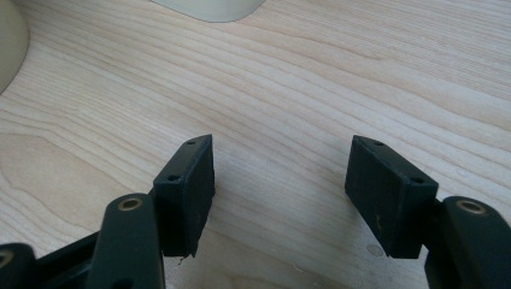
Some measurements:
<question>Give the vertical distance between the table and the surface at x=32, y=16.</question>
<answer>Its height is 0.0 cm.</answer>
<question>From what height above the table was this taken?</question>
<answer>The camera is at 10.5 cm.</answer>
